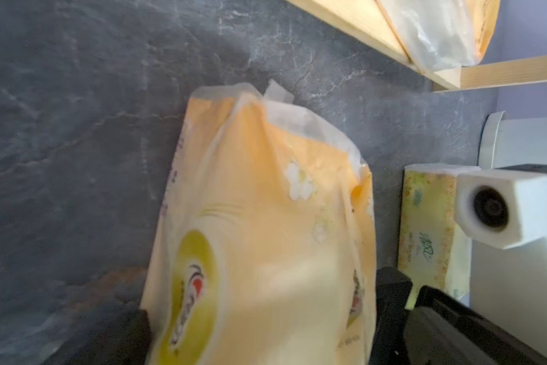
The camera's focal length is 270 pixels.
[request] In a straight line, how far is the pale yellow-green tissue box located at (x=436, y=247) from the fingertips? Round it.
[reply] 8 in
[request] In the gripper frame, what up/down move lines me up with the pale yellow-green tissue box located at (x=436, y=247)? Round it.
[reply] down by 3 in
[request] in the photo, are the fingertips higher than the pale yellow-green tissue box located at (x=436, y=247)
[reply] no
